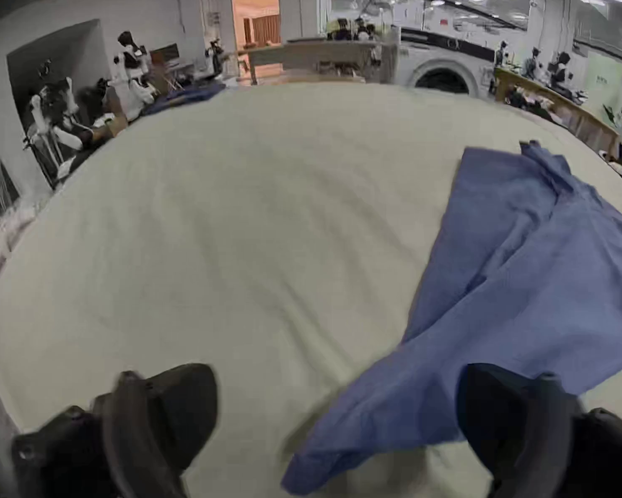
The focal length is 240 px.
- Distance to the point at (532,170) exceeds distance to the point at (382,346) by how much, in mm?
- It's 112 millimetres deeper.
- Which of the point at (296,165) and the point at (240,342) is the camera farther from?
- I think the point at (296,165).
- How far does the camera sit from the point at (293,456), in mm?
- It's roughly 94 millimetres from the lens.
- From the viewpoint of this shot, is the point at (336,387) under 200 millimetres away?
- Yes
- From where this photo was taken, how far away is the point at (418,328), in mm?
- It's about 137 millimetres away.
- Find the real distance, not the image one, between the point at (296,165) and the point at (336,387). (Unit: mm)
- Best guess: 245 millimetres.
- Kindly provide the distance between the point at (532,170) and the point at (240,342). (Unit: mm)
- I'd say 435 millimetres.
- Give an estimate of the distance between the point at (382,346) and the point at (293,456). (Unit: mm)
- 84 millimetres or so.
